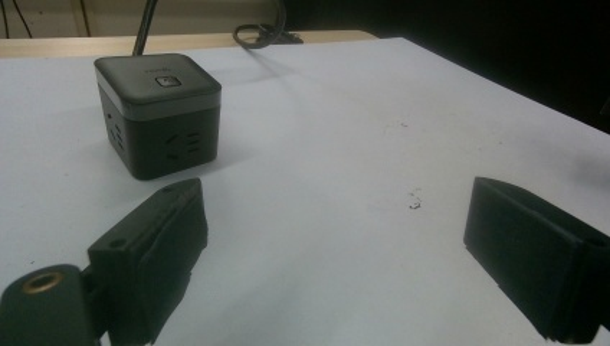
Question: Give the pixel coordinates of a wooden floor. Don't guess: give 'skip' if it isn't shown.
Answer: skip

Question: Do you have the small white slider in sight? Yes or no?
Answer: no

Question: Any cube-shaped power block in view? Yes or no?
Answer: yes

